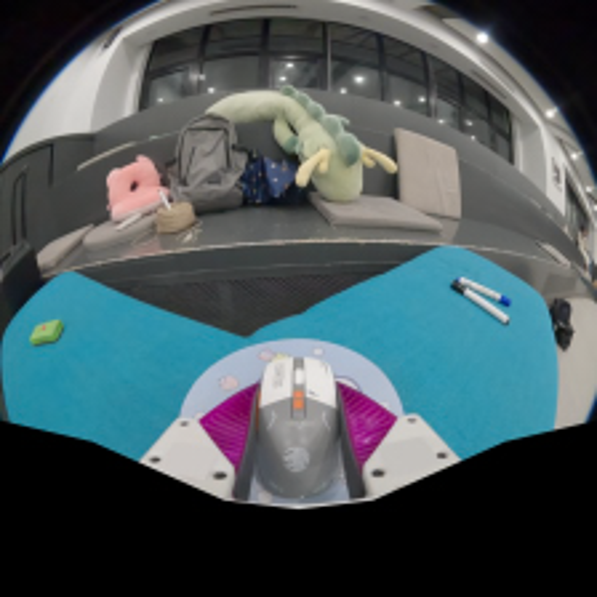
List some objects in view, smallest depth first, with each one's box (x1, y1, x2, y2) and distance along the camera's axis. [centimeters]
1. light blue mouse pad: [181, 338, 402, 504]; 22.1 cm
2. green dragon plush toy: [205, 85, 397, 203]; 69.4 cm
3. gray backpack: [168, 115, 248, 213]; 75.2 cm
4. beige cushion: [309, 192, 442, 232]; 78.0 cm
5. pink neck pillow: [107, 155, 168, 221]; 78.2 cm
6. dark blue patterned bag: [240, 152, 306, 205]; 84.3 cm
7. beige cushion: [394, 128, 461, 219]; 99.3 cm

